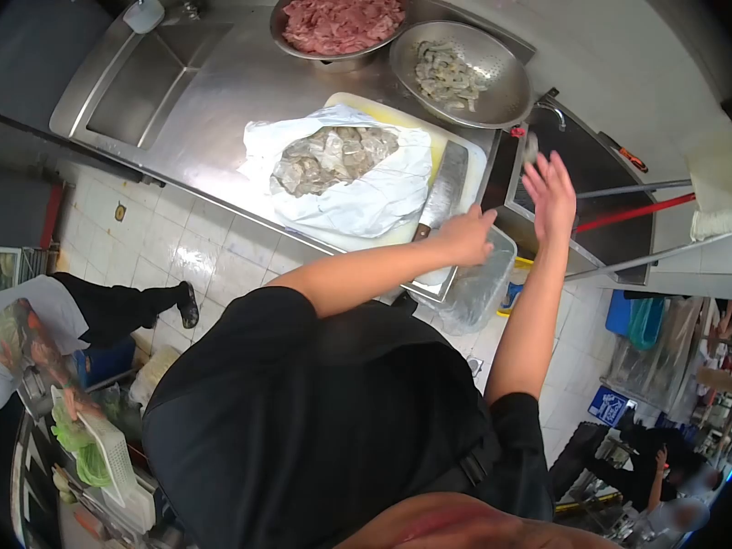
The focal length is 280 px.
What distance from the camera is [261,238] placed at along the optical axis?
1.417m

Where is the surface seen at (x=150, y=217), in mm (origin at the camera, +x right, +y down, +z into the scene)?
(-1383, -354, 1391)

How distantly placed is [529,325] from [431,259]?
18.3 centimetres

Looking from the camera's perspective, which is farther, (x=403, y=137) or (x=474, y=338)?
(x=474, y=338)

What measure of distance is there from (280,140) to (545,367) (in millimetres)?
634

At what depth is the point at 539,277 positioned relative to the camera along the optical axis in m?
0.371

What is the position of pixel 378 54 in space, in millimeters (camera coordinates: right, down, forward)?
(40, -575, 572)

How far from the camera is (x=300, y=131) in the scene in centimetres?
50.7

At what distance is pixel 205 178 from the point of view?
578 mm

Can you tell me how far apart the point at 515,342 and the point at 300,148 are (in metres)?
0.531

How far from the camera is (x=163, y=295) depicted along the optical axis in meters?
1.153

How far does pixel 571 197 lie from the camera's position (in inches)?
13.21

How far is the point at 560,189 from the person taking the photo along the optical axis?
0.334 m

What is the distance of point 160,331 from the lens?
1.396 metres

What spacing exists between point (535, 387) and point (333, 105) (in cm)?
65.1

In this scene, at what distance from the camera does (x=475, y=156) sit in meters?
0.567

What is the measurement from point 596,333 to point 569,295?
0.415 m

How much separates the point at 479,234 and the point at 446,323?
57.3 centimetres

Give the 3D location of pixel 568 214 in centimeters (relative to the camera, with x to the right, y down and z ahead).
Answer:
(30.7, -8.6, 33.5)

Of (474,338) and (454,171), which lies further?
(474,338)
